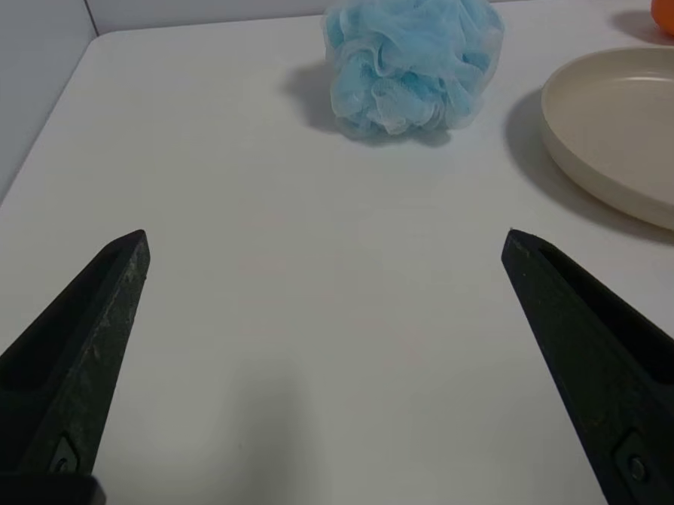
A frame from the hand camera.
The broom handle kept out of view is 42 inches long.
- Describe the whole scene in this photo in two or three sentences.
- A white surface is seen from between two dark gripper fingers, with most of the middle left empty. A light blue mesh bath pouf sits near the back, and a shallow beige round dish is partly in view on the right. A small part of an orange object shows in the top right corner.
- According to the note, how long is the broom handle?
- 42 inches
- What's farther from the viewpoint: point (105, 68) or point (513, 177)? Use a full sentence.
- Of point (105, 68) and point (513, 177), the one sitting further away is point (105, 68).
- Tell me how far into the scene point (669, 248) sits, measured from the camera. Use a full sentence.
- The z-distance from the camera to point (669, 248) is 32.1 centimeters.
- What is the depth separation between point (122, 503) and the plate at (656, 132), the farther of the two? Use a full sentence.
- The front-to-back separation from point (122, 503) back to the plate at (656, 132) is 16.7 centimeters.
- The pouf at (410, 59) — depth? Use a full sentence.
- The estimated depth of the pouf at (410, 59) from the camera is 33.6 centimeters.
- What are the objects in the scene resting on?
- A white table-like surface
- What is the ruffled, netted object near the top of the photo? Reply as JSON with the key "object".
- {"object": "bath pouf"}
